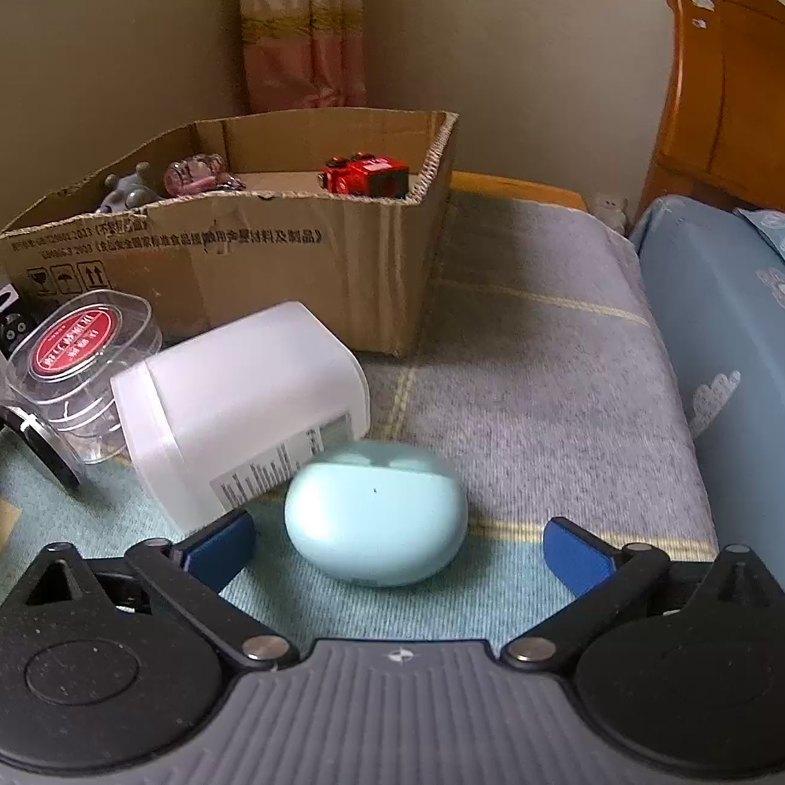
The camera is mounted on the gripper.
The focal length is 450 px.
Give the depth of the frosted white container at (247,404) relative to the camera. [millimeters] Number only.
138
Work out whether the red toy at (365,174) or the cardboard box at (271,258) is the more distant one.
red toy
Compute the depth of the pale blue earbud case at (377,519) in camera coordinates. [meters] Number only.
0.134
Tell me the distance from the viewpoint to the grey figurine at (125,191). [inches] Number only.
9.2
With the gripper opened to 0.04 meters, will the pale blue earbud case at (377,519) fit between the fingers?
No.
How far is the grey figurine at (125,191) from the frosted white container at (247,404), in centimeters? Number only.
22.1
